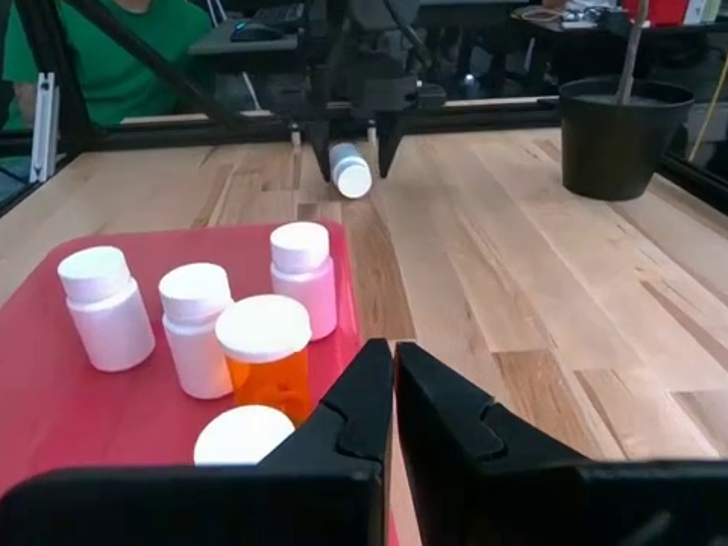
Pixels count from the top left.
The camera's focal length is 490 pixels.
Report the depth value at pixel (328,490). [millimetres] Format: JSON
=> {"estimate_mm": 34}
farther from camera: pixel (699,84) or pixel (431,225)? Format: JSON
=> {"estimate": "pixel (699,84)"}
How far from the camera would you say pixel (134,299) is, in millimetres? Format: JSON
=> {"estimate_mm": 294}
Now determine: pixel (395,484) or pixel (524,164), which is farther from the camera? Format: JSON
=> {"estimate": "pixel (524,164)"}
